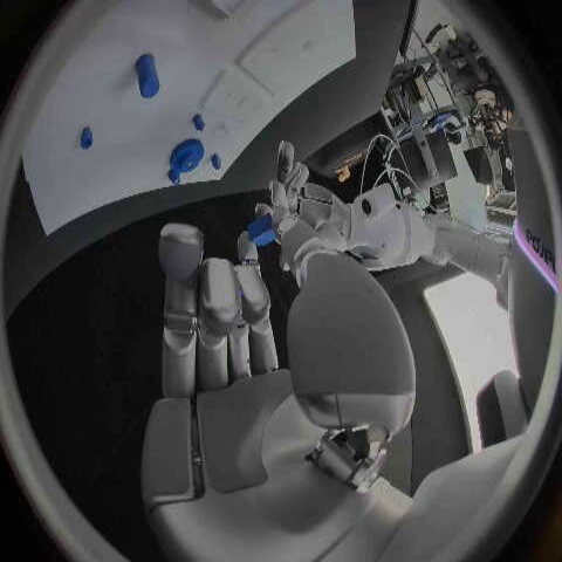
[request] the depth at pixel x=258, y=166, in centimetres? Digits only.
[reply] 46.2
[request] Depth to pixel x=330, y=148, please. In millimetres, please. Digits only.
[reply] 1147
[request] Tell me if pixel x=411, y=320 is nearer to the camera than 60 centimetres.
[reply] no
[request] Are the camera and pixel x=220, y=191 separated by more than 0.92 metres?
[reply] no
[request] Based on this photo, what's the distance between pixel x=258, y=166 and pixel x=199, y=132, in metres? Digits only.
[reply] 0.302
